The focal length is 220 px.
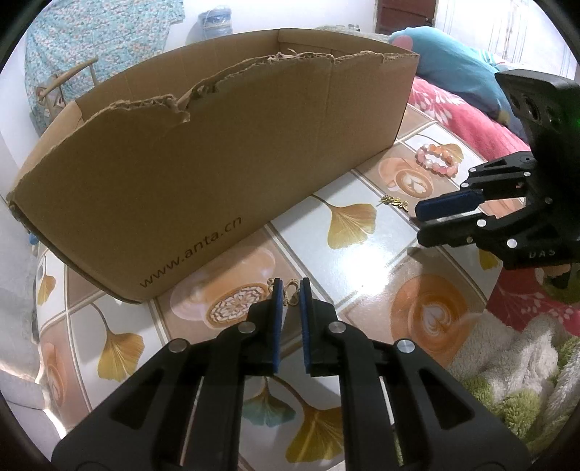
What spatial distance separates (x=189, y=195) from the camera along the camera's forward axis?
0.306 ft

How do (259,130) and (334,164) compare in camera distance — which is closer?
(259,130)

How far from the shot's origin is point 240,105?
0.08 metres

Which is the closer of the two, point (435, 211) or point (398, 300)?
point (398, 300)

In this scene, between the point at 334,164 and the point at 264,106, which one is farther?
the point at 334,164

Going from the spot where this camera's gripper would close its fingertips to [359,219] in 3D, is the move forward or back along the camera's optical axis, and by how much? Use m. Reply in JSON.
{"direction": "forward", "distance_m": 0.031}

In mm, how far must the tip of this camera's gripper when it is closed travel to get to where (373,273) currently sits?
54

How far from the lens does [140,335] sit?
107 millimetres

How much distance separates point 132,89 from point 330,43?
240 mm

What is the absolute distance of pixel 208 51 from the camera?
197 millimetres

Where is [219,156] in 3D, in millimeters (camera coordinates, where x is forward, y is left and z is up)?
(90, 32, 33)

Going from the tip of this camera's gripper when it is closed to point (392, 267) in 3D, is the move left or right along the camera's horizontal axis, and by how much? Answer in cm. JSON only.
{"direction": "right", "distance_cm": 6.8}

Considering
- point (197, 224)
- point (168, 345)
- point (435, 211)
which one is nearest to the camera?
point (168, 345)

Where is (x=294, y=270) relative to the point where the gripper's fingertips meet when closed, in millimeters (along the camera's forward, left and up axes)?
(7, -2, 10)

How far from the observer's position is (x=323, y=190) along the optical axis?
178mm

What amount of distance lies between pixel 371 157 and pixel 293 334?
179mm

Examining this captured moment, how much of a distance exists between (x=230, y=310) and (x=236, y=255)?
0.04 meters

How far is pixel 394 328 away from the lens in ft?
0.37

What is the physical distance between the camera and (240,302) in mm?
125

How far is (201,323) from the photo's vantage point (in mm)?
116

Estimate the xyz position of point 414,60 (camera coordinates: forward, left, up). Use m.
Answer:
(0.133, -0.110, 0.153)

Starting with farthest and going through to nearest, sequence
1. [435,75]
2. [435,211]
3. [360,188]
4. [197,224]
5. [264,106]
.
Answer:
[435,75]
[360,188]
[435,211]
[197,224]
[264,106]

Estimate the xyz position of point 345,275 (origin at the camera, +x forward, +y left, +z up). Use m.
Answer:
(0.135, -0.034, -0.028)

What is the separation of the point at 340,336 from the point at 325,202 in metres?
0.12

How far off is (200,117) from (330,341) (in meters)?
0.10

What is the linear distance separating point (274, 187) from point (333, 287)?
7.1 centimetres

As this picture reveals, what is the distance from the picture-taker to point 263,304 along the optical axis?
94 mm
